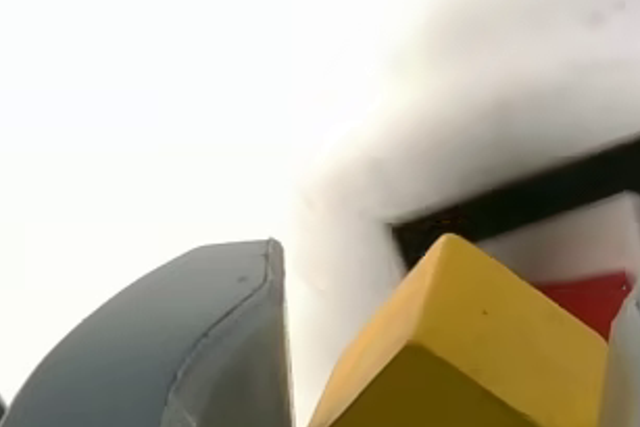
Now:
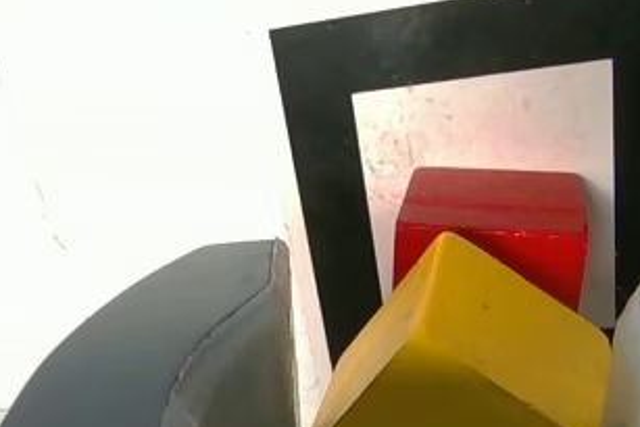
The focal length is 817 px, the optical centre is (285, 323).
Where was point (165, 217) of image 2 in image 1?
[326, 366]
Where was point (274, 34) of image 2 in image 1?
[390, 227]
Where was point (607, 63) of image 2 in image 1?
[634, 196]
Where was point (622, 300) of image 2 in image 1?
out of view
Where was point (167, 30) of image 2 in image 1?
[309, 241]
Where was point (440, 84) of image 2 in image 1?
[518, 234]
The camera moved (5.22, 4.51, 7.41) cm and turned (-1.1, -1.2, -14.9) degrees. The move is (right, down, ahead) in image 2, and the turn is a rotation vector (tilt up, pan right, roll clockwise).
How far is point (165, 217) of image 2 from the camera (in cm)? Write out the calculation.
Same point in image 1: (326, 366)
Lens distortion: small
Without the rotation = (326, 366) rotated by (1.1, 1.2, 14.9) degrees = (333, 362)
Parallax in x = 333 - 165 = 168 px
Pixels from centre = 333 - 285 = 48 px
Depth = (focal length × move right - pixels from centre × move ahead) / parallax = (817 × 5.22 - 48 × 7.41) / 168 = (4264.74 - 355.68) / 168 = 3909.06 / 168 = 23.3 cm
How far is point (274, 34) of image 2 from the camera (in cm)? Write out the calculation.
Same point in image 1: (390, 227)
Lens distortion: small
Without the rotation = (390, 227) rotated by (1.1, 1.2, 14.9) degrees = (431, 244)
Parallax in y = 244 - 34 = 210 px
Pixels from centre = 244 - 323 = -79 px
Depth = (focal length × move down - pixels from centre × move ahead) / parallax = (817 × 4.51 - (-79) × 7.41) / 210 = (3684.67 - (-585.39)) / 210 = 4270.06 / 210 = 20.3 cm
